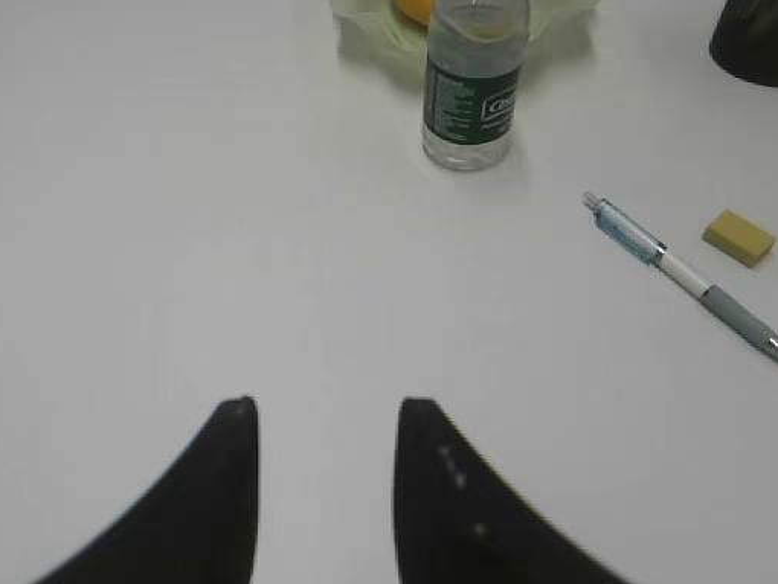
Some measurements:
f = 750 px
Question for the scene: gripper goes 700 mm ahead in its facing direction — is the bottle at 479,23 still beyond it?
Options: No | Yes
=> No
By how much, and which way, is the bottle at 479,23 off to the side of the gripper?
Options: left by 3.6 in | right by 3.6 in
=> right by 3.6 in
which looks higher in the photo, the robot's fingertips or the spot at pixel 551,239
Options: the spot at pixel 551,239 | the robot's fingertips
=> the spot at pixel 551,239
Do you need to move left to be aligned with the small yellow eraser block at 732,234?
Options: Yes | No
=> No
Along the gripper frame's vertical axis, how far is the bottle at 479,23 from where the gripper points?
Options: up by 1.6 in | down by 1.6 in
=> up by 1.6 in
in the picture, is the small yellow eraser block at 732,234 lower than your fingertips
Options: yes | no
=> no
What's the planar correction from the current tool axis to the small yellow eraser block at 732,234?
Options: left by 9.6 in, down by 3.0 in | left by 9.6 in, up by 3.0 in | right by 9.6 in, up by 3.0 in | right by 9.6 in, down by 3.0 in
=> right by 9.6 in, down by 3.0 in
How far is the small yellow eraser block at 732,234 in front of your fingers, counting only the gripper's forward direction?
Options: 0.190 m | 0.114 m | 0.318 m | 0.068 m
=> 0.318 m
